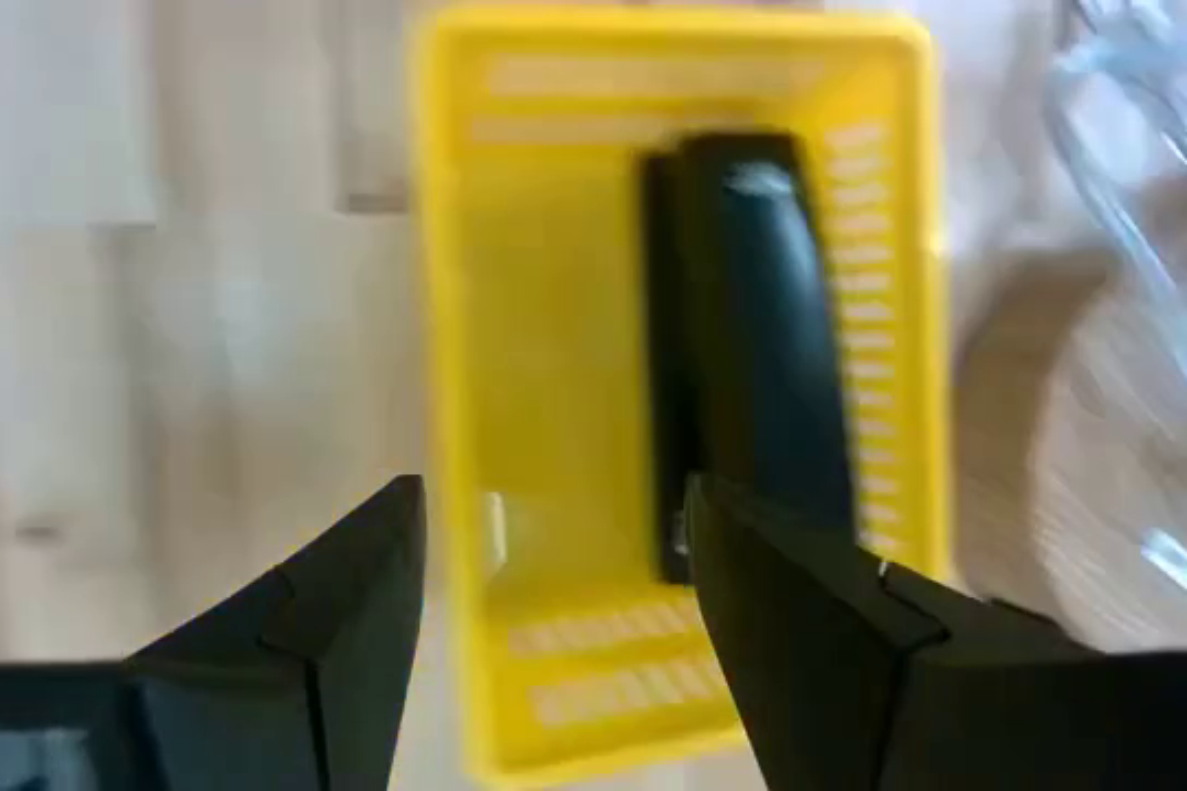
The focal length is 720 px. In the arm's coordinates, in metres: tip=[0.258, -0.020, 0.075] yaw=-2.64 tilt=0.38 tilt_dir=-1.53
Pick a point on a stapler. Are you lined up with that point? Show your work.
Stapler: at (750, 352)
Going straight down, the gripper lands at: (486, 457)
Gap right in the picture: about 0.054 m
Gap up in the picture: about 0.027 m
Picture right, in the arm's axes = (cos(yaw), sin(yaw)) = (cos(-2.64), sin(-2.64)) = (-0.877, -0.481)
Picture up, in the arm's axes = (-sin(yaw), cos(yaw)) = (0.481, -0.877)
Move = gap right * picture right + gap up * picture up = 0.054 * (-0.877, -0.481) + 0.027 * (0.481, -0.877) = (-0.034, -0.050) m
Goal = tip + move = (0.258, -0.020) + (-0.034, -0.050) = (0.224, -0.070) m
Distance to move = sqrt((-0.034)^2 + (-0.050)^2) = 0.060 m
Lined up (within 0.02 m)? 0.060 >= 0.02, so no
